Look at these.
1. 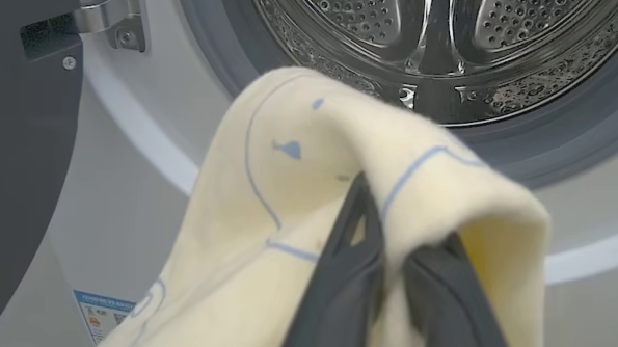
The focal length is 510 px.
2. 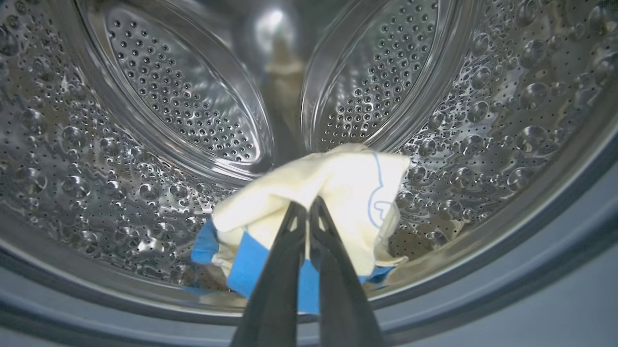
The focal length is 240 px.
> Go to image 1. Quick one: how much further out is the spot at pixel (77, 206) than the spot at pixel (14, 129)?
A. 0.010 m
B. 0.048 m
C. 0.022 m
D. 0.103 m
D. 0.103 m
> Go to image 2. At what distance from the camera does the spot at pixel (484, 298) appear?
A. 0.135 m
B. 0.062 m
A. 0.135 m
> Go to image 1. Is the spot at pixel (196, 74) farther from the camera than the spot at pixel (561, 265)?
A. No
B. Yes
A. No
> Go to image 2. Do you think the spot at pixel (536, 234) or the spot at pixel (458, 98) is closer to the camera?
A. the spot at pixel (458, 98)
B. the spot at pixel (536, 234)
B. the spot at pixel (536, 234)
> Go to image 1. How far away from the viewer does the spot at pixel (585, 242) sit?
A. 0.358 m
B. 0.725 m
A. 0.358 m
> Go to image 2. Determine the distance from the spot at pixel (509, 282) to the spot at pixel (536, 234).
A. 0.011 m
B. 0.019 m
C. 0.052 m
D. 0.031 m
D. 0.031 m
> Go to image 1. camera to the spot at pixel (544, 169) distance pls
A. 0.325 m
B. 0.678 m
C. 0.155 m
A. 0.325 m
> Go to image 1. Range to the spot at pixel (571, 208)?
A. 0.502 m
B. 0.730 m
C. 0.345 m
C. 0.345 m
